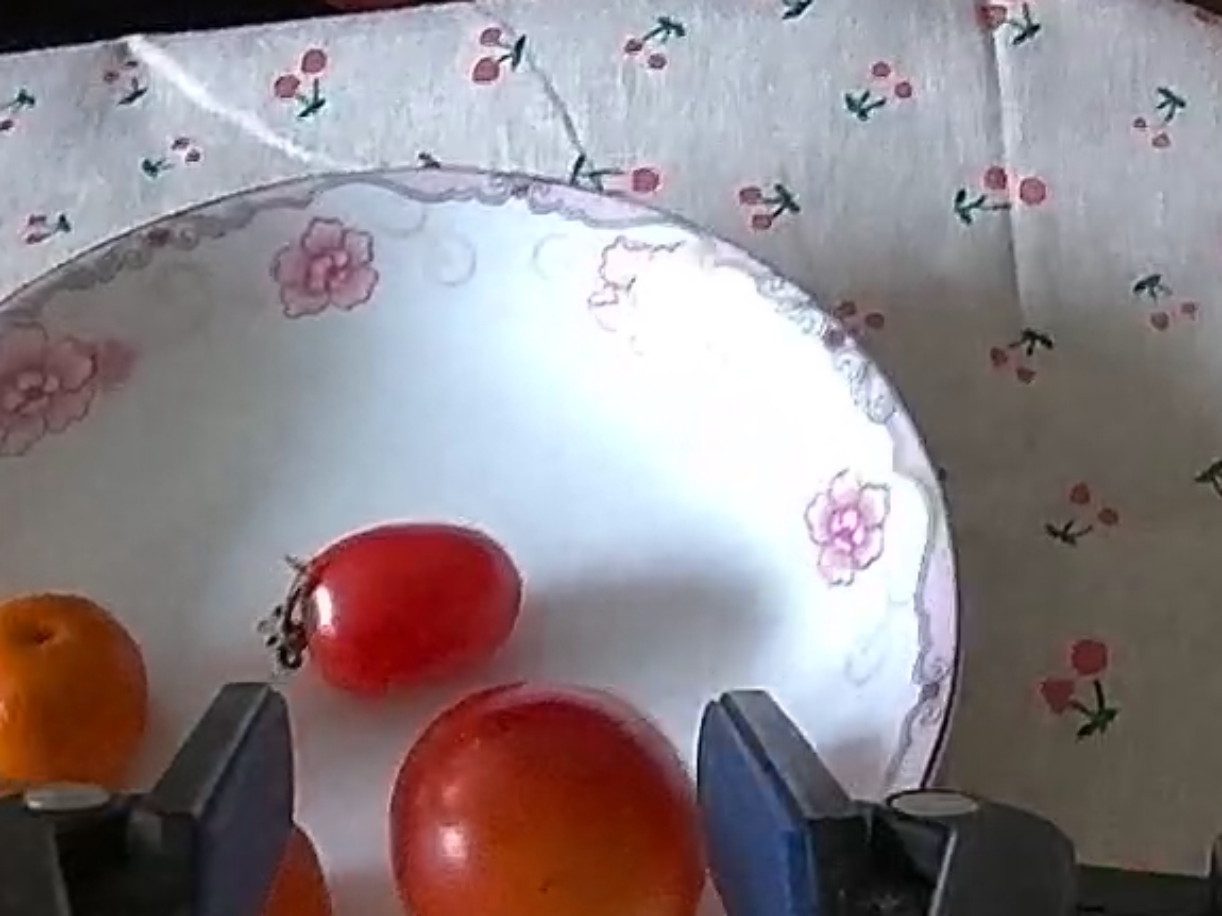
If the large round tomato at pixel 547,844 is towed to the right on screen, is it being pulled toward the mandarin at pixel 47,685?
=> No
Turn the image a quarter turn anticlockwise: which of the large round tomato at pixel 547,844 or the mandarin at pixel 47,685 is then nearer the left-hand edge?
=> The mandarin
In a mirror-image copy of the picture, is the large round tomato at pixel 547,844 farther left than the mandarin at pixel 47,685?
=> Yes
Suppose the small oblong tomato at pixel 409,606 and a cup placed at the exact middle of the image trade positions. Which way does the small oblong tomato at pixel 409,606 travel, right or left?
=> Right
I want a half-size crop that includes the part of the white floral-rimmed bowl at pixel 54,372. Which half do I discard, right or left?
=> Right
